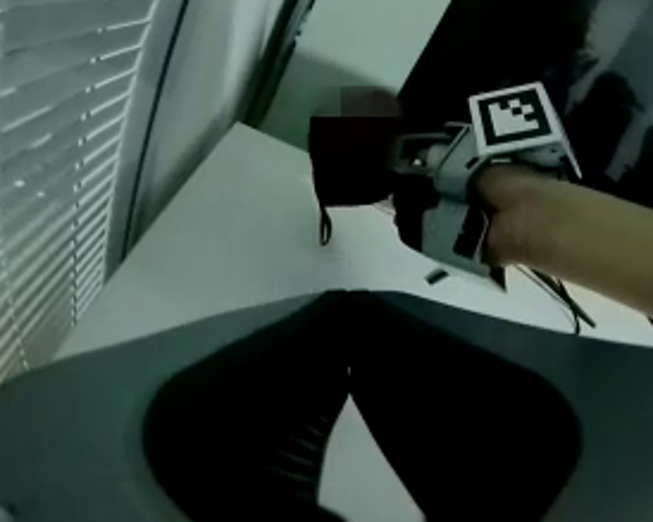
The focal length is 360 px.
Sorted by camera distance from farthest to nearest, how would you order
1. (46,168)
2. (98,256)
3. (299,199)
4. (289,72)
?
(289,72) → (299,199) → (98,256) → (46,168)

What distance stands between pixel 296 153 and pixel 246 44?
19.5cm

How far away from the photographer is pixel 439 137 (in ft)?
0.935

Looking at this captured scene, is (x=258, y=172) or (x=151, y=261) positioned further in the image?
(x=258, y=172)

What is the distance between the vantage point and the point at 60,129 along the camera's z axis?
8.05 inches

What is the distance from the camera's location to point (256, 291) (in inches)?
14.18

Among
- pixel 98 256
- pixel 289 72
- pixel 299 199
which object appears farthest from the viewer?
pixel 289 72

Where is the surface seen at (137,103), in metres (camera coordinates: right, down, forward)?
(-0.170, -0.126, 0.277)

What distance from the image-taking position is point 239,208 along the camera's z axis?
0.425 m

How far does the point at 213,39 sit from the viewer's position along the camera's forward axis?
1.061 feet

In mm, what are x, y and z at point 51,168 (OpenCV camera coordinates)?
(-192, -49, 215)

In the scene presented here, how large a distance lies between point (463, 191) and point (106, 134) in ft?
0.966

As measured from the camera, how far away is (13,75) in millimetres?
137

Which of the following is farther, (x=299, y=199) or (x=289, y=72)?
(x=289, y=72)

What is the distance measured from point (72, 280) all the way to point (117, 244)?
7.4 centimetres

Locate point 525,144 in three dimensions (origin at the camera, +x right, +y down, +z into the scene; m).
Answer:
(0.147, -0.077, 0.233)

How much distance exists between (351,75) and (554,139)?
1.635 feet

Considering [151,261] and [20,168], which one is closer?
[20,168]

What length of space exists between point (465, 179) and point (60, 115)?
0.946 ft

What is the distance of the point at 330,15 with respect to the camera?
54.6 cm

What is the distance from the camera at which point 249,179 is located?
1.543ft

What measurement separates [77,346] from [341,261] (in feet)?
0.934

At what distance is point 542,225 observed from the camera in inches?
9.10
